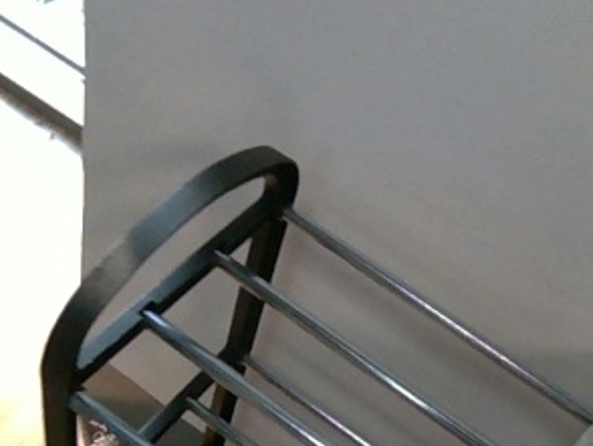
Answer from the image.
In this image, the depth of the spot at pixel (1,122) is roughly 129.4 cm.
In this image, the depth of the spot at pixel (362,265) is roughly 48.7 cm.
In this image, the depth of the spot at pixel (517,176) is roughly 44.0 cm.
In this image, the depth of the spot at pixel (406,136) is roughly 46.6 cm.
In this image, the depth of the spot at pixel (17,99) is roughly 134.1 cm.
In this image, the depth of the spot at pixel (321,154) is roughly 50.9 cm.
